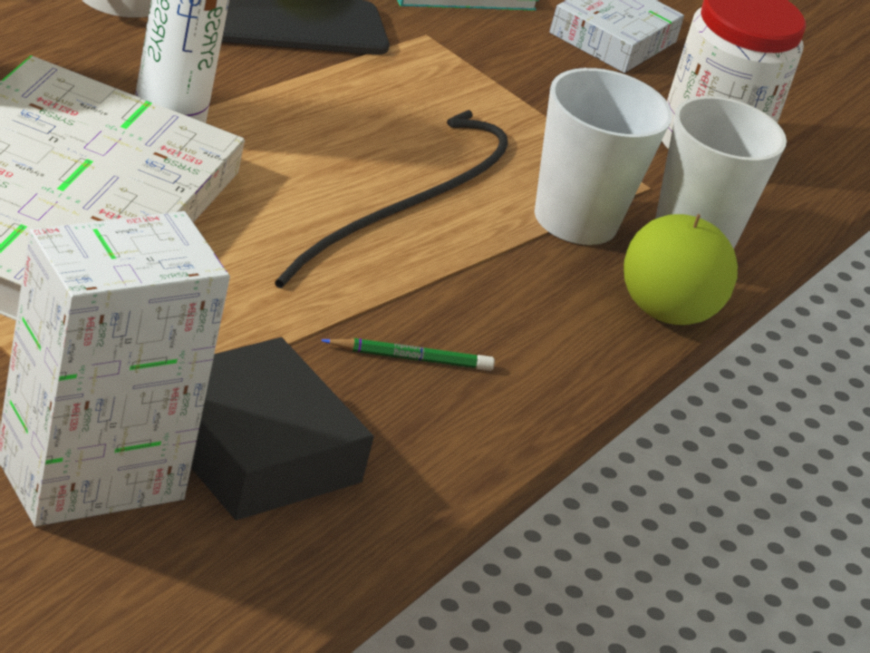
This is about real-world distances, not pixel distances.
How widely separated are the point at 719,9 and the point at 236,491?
61.2 cm

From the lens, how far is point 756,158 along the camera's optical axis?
5.640 feet

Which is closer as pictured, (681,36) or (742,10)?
(742,10)

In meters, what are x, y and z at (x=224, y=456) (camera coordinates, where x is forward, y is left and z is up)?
(1.460, 0.124, -0.077)

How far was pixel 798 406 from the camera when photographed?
2784 millimetres

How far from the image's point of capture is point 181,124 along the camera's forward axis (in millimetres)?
1742

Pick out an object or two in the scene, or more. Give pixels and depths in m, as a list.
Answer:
- book (95, 160): 1.684 m

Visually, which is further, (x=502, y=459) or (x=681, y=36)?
(x=681, y=36)

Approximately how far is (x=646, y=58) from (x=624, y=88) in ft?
0.814

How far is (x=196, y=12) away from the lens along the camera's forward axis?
1711 mm

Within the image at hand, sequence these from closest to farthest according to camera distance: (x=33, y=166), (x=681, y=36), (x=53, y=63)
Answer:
(x=33, y=166)
(x=53, y=63)
(x=681, y=36)

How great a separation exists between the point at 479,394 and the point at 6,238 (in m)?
0.321

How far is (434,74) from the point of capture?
193.2 cm

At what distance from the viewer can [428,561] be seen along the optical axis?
147.4 centimetres

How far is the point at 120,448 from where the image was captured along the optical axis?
141.8cm

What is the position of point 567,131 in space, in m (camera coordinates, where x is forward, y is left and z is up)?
(1.729, -0.093, 0.135)

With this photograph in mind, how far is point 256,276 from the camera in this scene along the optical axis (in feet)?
5.465

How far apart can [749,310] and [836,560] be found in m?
0.867
